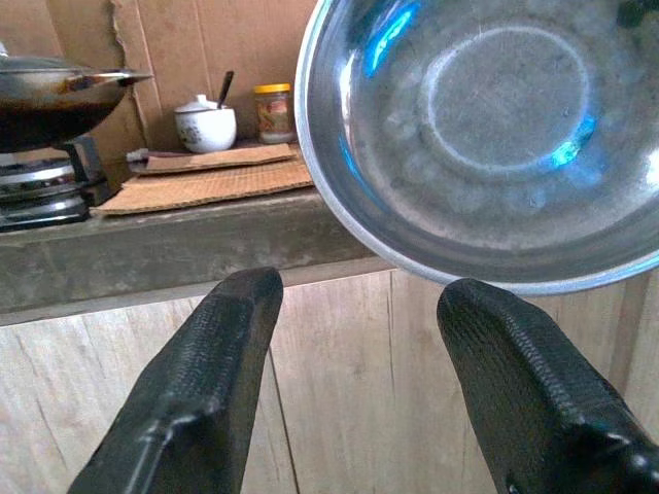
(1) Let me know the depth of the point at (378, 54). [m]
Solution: Approx. 0.189 m
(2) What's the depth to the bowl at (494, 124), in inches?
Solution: Approx. 7.0 in
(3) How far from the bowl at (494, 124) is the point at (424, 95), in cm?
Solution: Approx. 3.6 cm
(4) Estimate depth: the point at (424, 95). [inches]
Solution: Approx. 7.6 in
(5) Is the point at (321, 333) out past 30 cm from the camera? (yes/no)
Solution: Yes
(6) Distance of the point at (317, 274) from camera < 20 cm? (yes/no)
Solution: No
